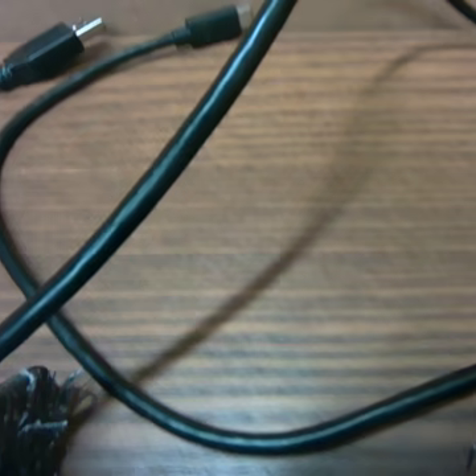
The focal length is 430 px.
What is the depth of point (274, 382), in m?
0.10
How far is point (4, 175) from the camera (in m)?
0.14
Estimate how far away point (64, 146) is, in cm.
14.5
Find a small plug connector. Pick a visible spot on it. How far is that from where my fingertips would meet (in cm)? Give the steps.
Where the fingertips would meet: pixel (276, 393), depth ≈ 9.5 cm
Small plug connector: pixel (44, 57), depth ≈ 16.3 cm
Ahead = object depth - fingertip depth = 16.3 - 9.5 = 6.8 cm
Right of the fingertips ≈ -8.9 cm
Down from the fingertips ≈ -10.3 cm
Total distance = √(ahead² + right² + down²) = √(6.8² + (-8.9)² + (-10.3)²) = 15.2 cm
